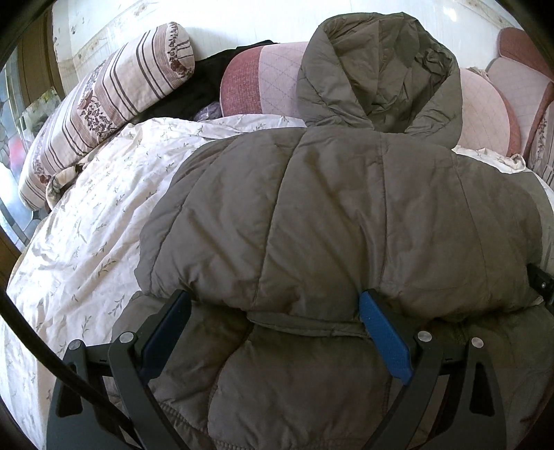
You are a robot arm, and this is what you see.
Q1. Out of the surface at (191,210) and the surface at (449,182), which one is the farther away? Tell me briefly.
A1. The surface at (191,210).

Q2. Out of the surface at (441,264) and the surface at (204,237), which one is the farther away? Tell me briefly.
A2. The surface at (204,237).

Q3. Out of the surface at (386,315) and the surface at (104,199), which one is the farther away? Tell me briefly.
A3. The surface at (104,199).

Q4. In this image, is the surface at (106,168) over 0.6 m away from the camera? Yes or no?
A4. no

